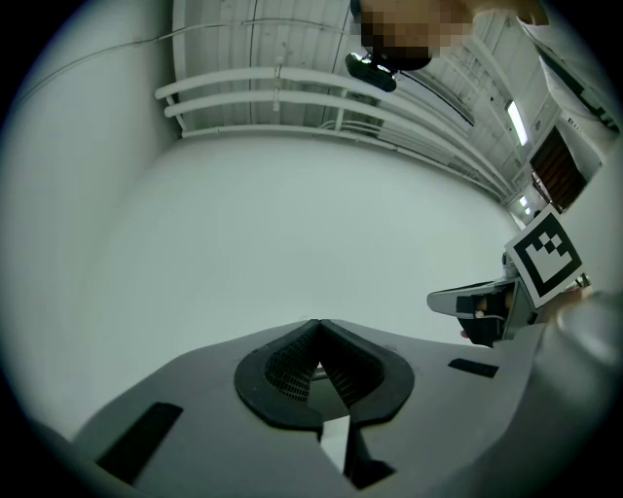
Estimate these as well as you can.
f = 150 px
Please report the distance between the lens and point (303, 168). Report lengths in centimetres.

About 94.3 centimetres

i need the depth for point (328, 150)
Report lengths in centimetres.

About 106.6 centimetres

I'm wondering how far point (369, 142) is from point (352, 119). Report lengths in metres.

About 0.377 metres

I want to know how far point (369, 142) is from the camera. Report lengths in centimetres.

About 111.3 centimetres

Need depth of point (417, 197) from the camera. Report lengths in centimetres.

About 106.7 centimetres

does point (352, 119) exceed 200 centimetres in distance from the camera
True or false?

False

